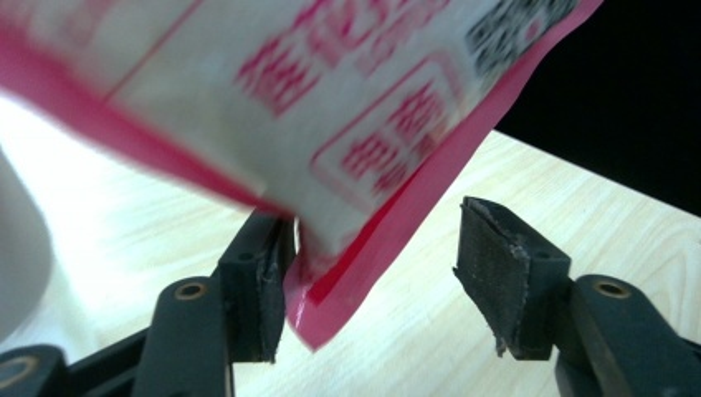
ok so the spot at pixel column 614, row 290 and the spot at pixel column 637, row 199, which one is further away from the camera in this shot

spot at pixel column 637, row 199

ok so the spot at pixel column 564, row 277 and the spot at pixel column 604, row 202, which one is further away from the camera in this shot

spot at pixel column 604, row 202

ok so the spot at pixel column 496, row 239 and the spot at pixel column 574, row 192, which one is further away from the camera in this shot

spot at pixel column 574, row 192

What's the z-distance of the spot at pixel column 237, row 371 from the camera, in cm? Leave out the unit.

14.1

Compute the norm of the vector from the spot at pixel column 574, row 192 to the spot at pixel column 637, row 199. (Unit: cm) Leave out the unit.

5.1

